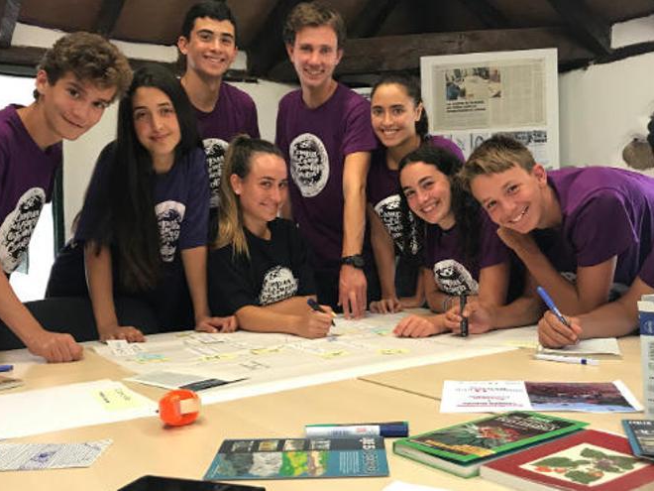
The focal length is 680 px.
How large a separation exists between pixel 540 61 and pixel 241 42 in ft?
7.51

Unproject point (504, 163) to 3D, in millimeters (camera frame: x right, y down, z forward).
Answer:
(485, -224, 1851)

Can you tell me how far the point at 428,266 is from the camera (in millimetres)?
2372

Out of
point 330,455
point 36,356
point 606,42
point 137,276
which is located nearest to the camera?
point 330,455

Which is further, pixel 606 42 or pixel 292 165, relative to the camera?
pixel 606 42

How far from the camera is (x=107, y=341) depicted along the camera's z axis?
1853 mm

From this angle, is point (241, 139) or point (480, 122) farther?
point (480, 122)

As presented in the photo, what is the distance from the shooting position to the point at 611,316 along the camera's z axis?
1691 mm

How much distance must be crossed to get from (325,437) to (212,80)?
1758 millimetres

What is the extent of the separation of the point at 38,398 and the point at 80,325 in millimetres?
986

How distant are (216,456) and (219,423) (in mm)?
178

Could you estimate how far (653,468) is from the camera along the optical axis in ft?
2.61

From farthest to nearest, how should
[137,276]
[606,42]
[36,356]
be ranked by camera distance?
[606,42]
[137,276]
[36,356]

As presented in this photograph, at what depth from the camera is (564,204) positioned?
74.2 inches

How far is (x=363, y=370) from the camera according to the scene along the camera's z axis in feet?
4.70

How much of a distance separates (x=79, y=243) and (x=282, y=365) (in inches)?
39.4

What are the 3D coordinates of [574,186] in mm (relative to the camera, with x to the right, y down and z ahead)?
(689, -163, 1888)

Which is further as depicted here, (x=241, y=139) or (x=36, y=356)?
(x=241, y=139)

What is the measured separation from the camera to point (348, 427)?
1006mm

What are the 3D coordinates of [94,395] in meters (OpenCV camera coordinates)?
(-0.43, 0.28, 1.28)

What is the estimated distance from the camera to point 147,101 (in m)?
2.07

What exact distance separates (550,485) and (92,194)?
5.49 ft

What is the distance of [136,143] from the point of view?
210cm
